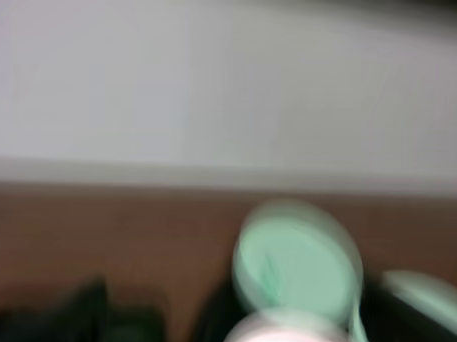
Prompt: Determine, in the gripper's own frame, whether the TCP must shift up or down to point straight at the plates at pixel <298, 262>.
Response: down

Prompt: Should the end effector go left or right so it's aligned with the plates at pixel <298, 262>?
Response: right

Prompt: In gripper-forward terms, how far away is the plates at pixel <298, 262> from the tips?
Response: 30.3 centimetres

